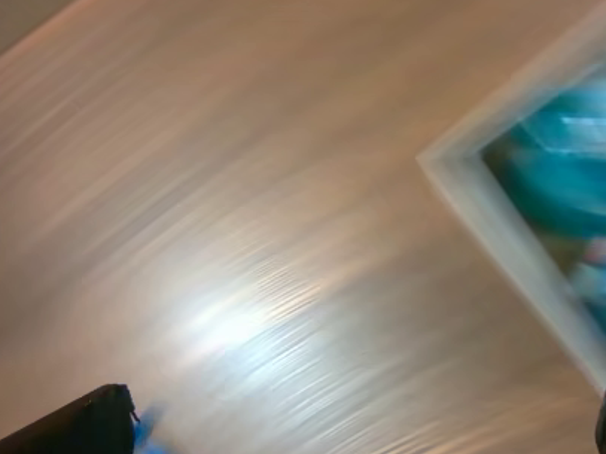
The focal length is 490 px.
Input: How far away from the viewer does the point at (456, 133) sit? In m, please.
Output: 0.354 m.
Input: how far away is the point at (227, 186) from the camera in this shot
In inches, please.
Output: 16.5 in.
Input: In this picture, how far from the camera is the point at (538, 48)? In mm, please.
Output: 340 mm.
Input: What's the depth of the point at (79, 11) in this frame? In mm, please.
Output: 510 mm.
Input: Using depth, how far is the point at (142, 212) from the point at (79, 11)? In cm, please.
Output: 22.2 cm.
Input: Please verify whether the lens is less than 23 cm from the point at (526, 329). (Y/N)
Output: N.
